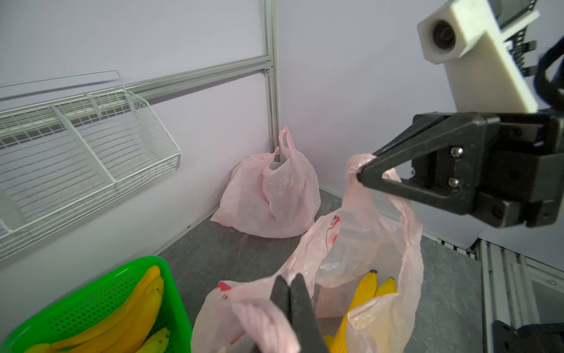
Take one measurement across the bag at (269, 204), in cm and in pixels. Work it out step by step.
Real size ≈ 31.2 cm
Opposite edges: (255, 235), (295, 148)
Apparent size = √((295 − 255)² + (235 − 148)²) = 96 px
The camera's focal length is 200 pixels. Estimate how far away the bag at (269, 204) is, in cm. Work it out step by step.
Depth = focal length × real size / apparent size = 200 × 31.2 / 96 = 65.0 cm
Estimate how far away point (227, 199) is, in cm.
56.5
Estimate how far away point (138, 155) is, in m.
0.474
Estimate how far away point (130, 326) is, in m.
0.358
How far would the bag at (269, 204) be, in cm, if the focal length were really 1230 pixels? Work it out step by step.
Depth = focal length × real size / apparent size = 1230 × 31.2 / 96 = 399.8 cm
